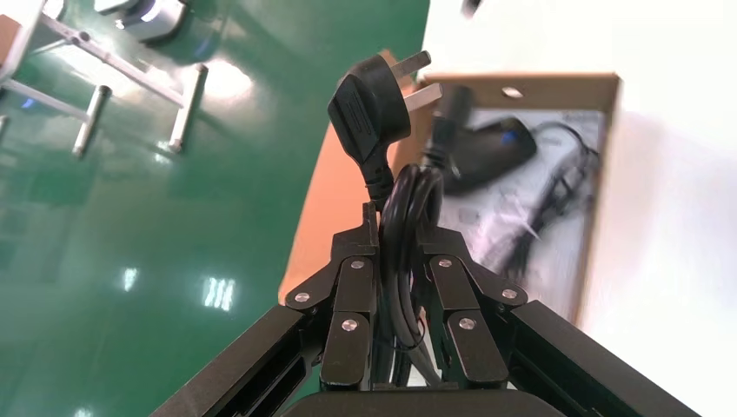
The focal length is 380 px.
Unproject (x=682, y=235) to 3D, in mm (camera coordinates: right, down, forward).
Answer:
(274, 20, 328)

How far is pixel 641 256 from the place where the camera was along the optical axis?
338mm

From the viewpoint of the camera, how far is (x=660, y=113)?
0.35 metres

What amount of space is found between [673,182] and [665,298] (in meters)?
0.10

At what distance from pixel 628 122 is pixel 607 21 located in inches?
4.80

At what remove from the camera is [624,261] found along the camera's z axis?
0.34m

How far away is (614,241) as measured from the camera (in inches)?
13.80

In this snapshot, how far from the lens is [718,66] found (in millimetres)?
335

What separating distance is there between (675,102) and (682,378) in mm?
244

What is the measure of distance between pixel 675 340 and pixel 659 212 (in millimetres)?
110

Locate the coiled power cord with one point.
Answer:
[374, 114]

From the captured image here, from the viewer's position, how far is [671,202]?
337mm

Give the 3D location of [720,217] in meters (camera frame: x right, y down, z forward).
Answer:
(0.302, 0.004, 0.323)

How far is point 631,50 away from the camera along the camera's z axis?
1.245 feet

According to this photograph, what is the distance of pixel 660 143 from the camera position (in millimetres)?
350
